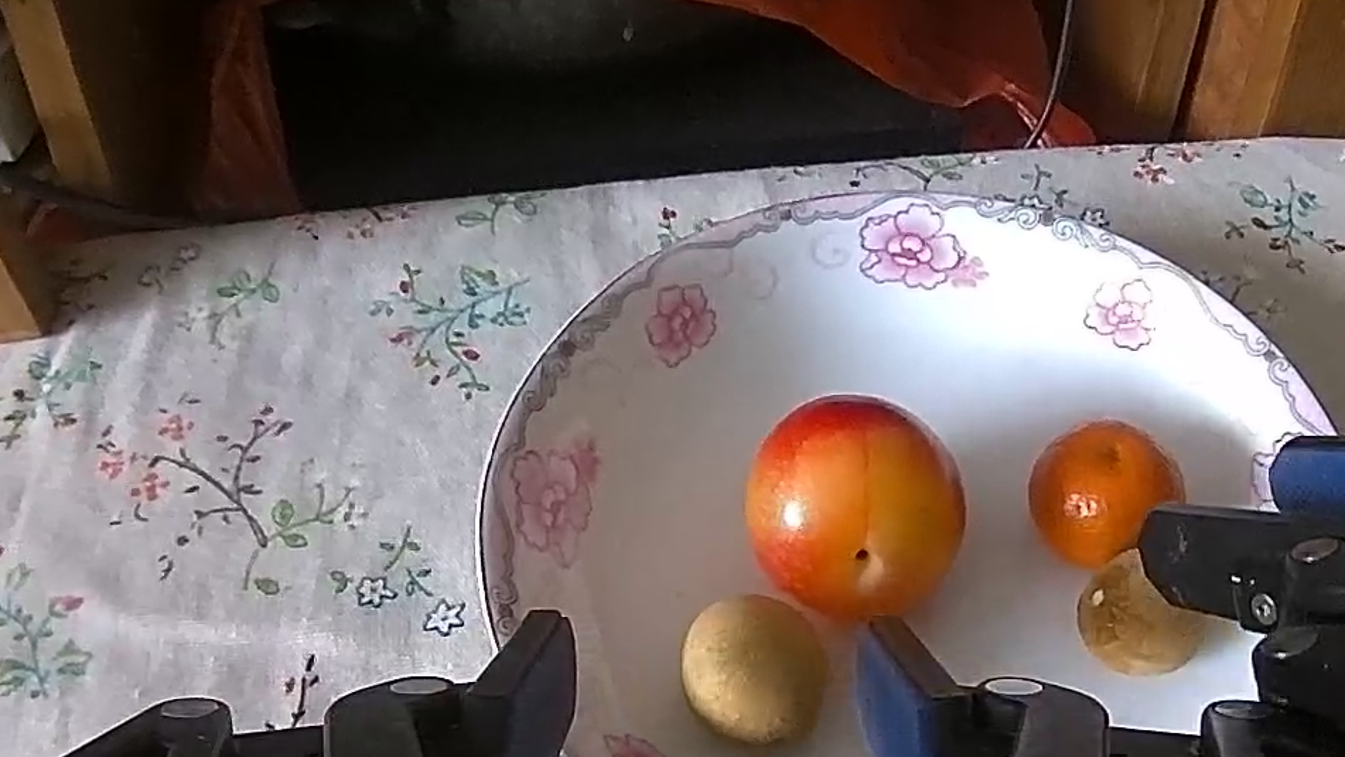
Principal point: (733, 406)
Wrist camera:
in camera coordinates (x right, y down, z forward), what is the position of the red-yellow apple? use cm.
(2.5, 2.4, 19.6)

